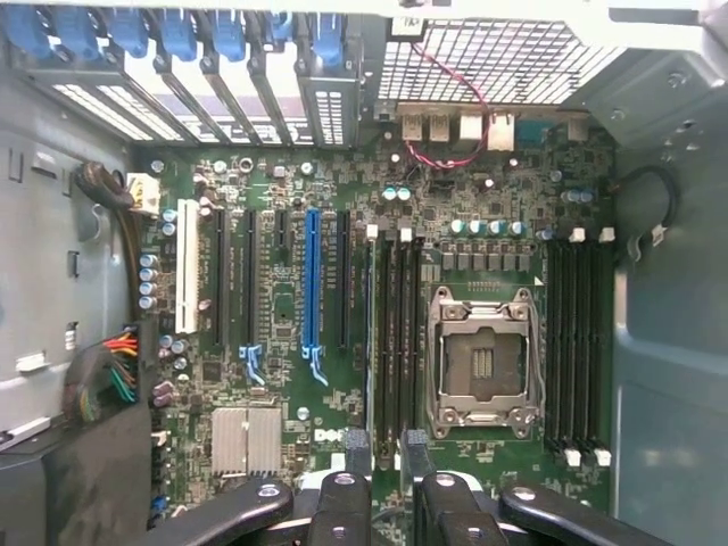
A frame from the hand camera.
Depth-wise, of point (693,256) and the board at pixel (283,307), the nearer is point (693,256).
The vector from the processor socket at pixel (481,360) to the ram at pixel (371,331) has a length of 7.9 cm.
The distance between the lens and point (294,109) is 23.8 cm.
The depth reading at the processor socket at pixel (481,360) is 30.7 cm.
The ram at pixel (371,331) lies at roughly 29.9 cm from the camera.
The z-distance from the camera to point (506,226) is 31.0 cm.
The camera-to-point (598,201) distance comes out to 31.3 cm.
